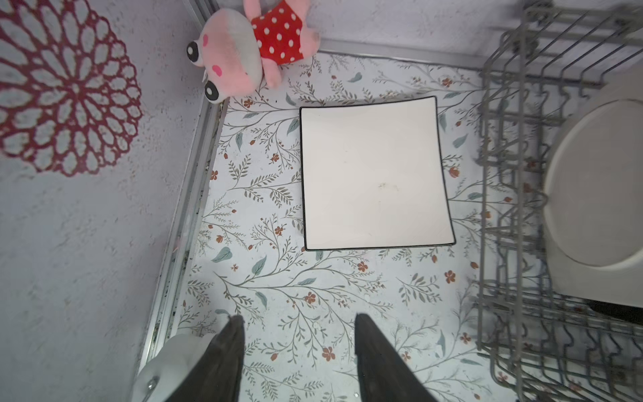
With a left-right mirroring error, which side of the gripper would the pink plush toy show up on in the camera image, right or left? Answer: right
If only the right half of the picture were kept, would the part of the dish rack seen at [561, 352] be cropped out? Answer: no
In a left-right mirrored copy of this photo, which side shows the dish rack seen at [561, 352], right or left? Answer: left
